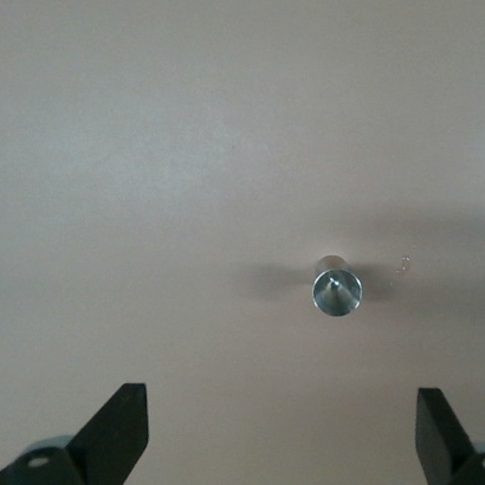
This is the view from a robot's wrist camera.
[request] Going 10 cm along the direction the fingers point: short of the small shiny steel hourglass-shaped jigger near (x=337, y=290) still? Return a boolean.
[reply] true
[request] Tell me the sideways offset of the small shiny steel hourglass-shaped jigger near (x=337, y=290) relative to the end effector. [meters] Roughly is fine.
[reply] 0.04 m right
